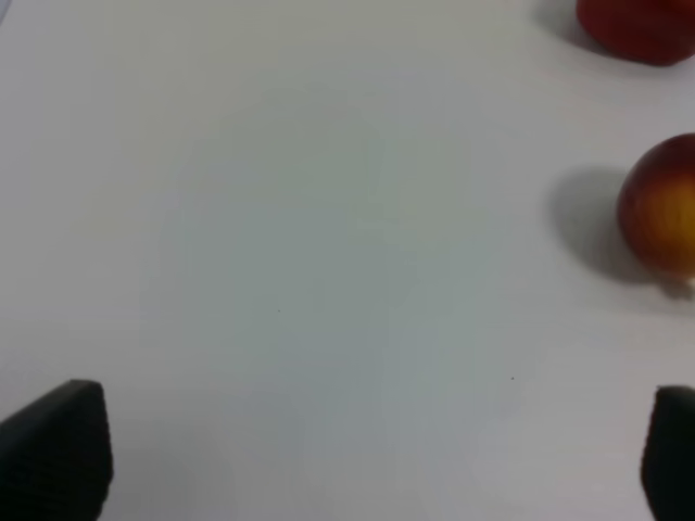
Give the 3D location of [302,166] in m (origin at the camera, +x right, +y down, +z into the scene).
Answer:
(-0.034, -0.065, 0.434)

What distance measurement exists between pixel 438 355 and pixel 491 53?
0.821 feet

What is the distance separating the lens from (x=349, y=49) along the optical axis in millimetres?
494

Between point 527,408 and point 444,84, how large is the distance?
24.4 cm

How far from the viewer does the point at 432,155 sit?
44.0 cm

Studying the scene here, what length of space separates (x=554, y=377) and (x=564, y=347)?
0.019 metres

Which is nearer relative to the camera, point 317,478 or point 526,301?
point 317,478

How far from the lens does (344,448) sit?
0.336 metres

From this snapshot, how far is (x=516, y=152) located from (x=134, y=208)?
0.251 meters

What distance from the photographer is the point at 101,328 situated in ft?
1.217

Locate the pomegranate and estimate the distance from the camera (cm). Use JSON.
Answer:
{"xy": [662, 212], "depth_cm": 35.4}

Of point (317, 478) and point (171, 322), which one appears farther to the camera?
point (171, 322)

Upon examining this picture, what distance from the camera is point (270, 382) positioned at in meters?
0.355

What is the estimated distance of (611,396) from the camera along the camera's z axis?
353mm

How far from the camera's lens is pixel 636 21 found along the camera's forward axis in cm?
45.7

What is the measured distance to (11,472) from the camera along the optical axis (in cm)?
9.4

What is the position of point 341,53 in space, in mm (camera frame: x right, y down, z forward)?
(-9, -157, 492)

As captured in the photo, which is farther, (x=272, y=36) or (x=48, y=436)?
(x=272, y=36)
